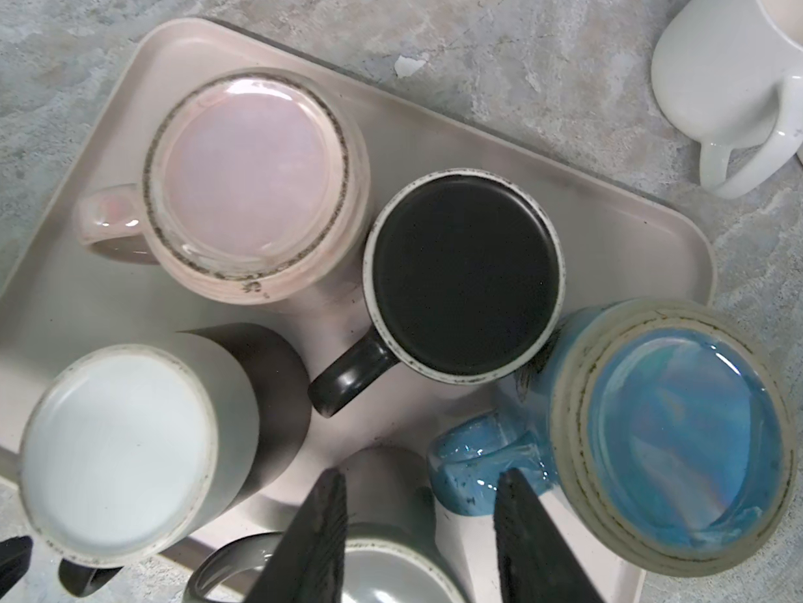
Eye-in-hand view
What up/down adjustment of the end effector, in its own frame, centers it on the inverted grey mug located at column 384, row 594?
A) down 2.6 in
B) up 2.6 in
A
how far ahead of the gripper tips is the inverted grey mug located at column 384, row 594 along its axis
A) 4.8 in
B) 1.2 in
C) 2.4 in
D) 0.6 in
D
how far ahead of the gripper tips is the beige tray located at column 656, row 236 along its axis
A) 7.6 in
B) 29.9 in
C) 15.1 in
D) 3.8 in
A
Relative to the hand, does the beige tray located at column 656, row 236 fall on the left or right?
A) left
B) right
B
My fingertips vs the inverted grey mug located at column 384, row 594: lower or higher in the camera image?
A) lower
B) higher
B
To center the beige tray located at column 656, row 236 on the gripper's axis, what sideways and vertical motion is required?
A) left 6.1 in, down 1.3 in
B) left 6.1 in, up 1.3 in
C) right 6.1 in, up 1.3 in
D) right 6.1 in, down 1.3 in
D
